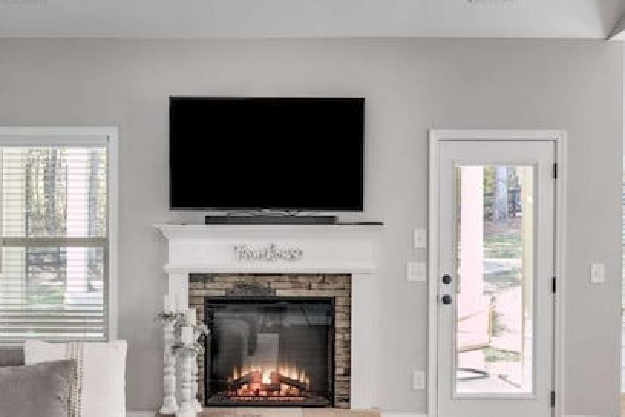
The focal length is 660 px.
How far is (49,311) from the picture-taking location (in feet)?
14.8

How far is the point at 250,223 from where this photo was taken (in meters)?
4.49

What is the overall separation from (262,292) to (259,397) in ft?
2.44

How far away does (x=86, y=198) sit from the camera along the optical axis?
4537mm

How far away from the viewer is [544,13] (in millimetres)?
4459

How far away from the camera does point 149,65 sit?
456 centimetres

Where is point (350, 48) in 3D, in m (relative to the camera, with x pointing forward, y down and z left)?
(4.63, -1.10, -0.25)

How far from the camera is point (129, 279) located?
14.8 ft

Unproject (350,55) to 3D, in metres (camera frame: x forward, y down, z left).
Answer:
(4.64, -1.05, -0.25)

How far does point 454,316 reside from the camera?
4.64m

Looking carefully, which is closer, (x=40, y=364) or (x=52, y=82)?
(x=40, y=364)

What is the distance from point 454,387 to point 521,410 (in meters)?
0.49

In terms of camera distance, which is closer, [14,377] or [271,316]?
[14,377]

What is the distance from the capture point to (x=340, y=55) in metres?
4.63

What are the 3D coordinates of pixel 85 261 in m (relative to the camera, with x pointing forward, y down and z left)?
(4.53, 0.37, 1.60)

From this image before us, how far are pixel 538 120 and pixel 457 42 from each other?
77 centimetres

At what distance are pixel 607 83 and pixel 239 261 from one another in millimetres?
2783

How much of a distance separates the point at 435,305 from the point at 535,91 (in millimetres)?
1621

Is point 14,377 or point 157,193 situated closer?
point 14,377

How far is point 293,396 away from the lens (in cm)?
458

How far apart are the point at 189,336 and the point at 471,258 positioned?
201 cm
